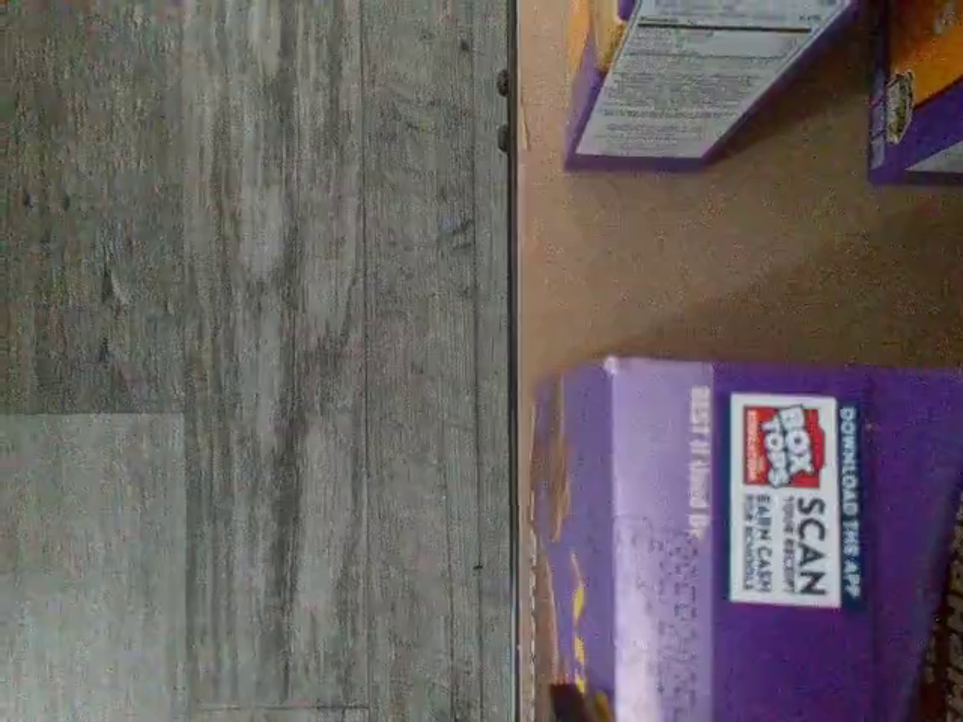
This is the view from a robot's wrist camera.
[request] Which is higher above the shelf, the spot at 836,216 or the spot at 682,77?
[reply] The spot at 682,77.
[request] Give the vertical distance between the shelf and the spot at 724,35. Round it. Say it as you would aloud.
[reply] Twelve centimetres.
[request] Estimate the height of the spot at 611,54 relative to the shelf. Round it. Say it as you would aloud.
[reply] Eleven centimetres.
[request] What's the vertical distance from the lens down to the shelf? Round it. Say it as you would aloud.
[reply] Thirty-two centimetres.
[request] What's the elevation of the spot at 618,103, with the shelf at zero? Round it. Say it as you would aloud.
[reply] Eight centimetres.
